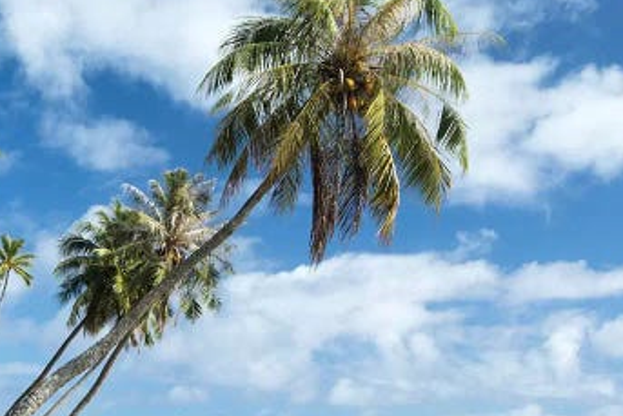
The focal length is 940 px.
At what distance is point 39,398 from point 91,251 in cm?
1711

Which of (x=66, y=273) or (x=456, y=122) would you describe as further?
(x=66, y=273)

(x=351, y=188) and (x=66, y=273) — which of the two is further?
(x=66, y=273)

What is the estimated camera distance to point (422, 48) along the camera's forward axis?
64.3 ft

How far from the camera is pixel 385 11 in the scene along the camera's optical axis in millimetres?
19714

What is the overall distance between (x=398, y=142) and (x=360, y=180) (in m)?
1.15

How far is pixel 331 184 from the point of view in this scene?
2008 cm

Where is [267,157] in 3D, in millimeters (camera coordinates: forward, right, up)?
(20271, -955, 1102)

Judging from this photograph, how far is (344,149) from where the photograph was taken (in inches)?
791

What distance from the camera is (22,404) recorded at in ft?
62.2

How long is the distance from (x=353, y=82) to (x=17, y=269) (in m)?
33.9

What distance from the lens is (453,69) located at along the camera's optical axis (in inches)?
776

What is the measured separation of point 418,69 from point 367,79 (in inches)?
41.8

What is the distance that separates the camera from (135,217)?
32.8 metres

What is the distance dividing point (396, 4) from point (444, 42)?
1.30 m

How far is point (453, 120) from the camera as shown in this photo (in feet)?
69.2

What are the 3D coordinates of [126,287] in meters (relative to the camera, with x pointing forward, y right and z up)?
(34.52, -6.91, -2.97)

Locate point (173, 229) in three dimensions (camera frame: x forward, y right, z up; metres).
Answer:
(32.52, -4.83, -0.76)

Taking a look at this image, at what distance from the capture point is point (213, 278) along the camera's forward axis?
33.5 metres

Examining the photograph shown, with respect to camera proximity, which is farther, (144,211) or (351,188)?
(144,211)

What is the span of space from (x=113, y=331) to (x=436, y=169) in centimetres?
776
